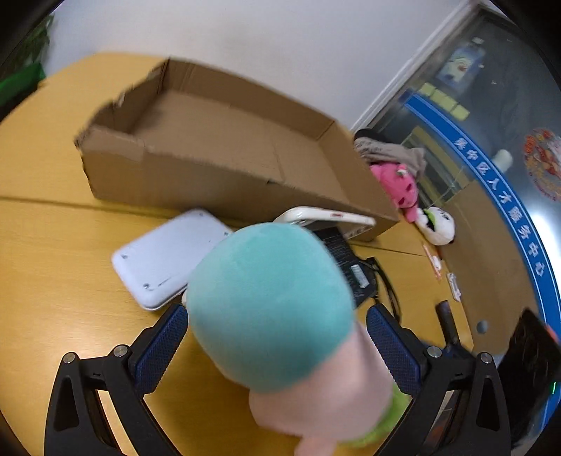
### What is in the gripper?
A teal and pink plush toy

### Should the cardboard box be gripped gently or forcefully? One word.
Gently

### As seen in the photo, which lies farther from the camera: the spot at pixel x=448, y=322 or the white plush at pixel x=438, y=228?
the white plush

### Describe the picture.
A black gripper is around a soft teal and pink toy above a yellow tabletop, with an open cardboard box, a white rounded rectangular object and other small items nearby.

